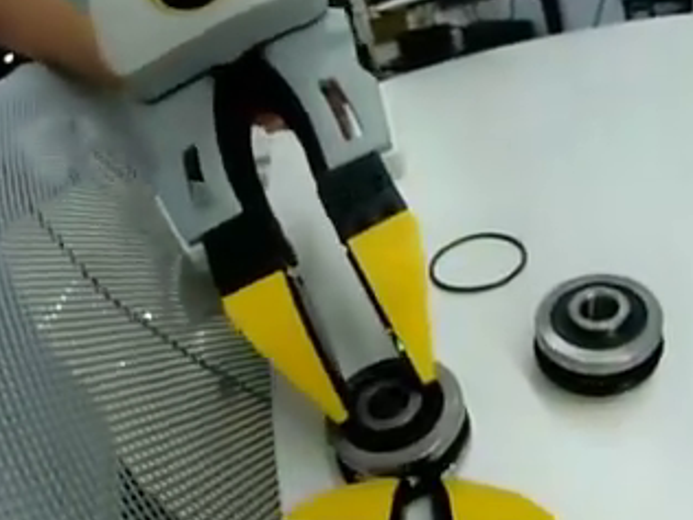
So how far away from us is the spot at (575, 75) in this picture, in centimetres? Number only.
37.7

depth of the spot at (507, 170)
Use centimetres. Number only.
25.9

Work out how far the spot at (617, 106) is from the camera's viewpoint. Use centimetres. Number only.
29.0

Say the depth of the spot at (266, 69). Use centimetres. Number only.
15.0

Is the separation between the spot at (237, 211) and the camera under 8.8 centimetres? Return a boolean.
false

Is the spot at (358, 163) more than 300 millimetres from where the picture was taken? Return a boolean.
false

